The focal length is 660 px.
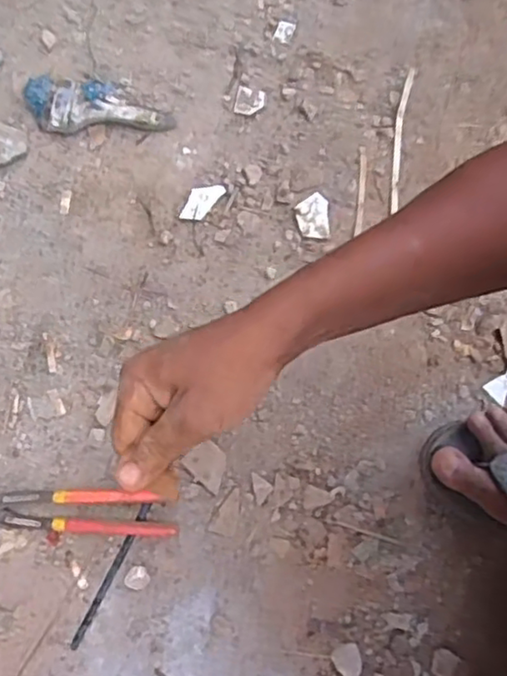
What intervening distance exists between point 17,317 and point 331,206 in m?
0.363

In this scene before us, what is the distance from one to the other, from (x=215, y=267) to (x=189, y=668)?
40.1 centimetres

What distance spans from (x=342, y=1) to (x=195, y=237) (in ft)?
1.090

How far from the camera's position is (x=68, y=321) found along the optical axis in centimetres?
69.9

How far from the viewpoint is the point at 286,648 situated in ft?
2.029

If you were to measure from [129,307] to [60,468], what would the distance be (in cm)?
18.5

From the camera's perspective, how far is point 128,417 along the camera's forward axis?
1.299 feet

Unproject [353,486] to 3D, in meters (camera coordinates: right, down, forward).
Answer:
(0.093, 0.145, 0.650)

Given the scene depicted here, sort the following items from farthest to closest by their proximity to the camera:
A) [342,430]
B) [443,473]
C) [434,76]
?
[434,76], [342,430], [443,473]

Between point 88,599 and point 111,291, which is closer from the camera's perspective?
point 88,599

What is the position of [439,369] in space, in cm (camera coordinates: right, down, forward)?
(18.3, 3.3, 69.0)

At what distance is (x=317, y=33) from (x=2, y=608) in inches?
27.98

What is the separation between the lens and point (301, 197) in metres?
0.736

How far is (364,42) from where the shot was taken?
776 millimetres

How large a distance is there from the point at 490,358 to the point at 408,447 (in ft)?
0.425

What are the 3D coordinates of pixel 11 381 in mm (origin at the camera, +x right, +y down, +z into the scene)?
(-260, 47, 681)

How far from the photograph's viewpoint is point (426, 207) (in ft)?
1.350

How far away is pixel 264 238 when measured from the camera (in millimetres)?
725

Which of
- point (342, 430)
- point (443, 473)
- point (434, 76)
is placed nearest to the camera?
point (443, 473)

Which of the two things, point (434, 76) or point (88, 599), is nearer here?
point (88, 599)

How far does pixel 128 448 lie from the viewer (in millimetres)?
398

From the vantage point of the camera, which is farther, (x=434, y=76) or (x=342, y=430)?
(x=434, y=76)

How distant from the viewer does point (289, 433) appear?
2.208ft
